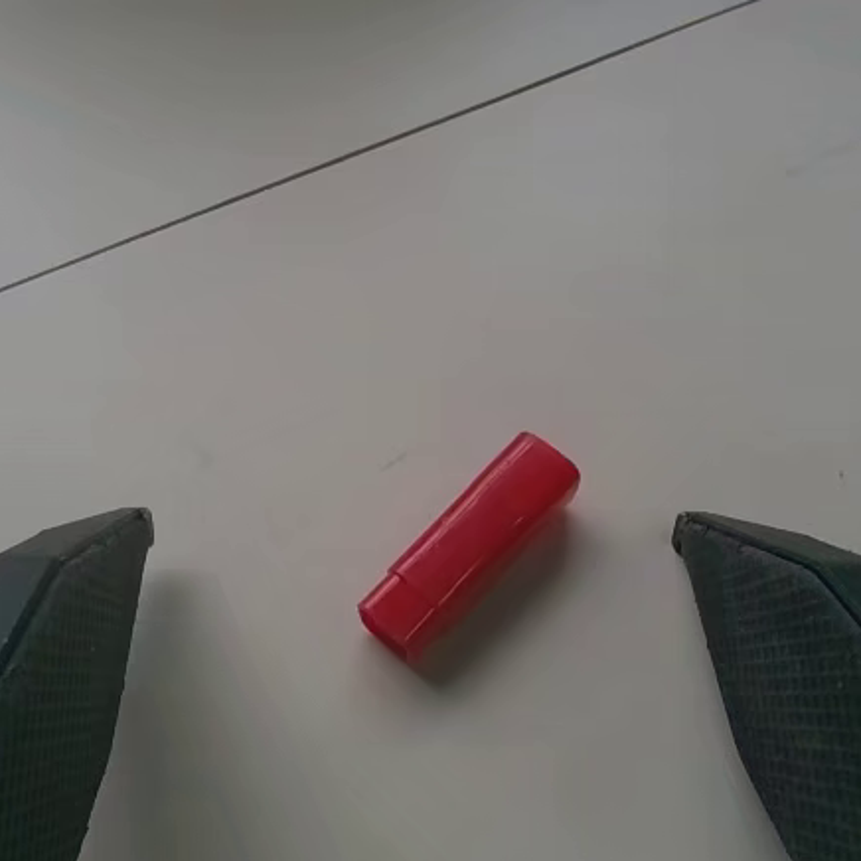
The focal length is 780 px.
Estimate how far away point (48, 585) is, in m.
0.071
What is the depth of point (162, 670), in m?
0.101
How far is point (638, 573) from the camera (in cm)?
10.4
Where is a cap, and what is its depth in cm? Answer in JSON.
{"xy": [469, 542], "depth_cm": 9.7}
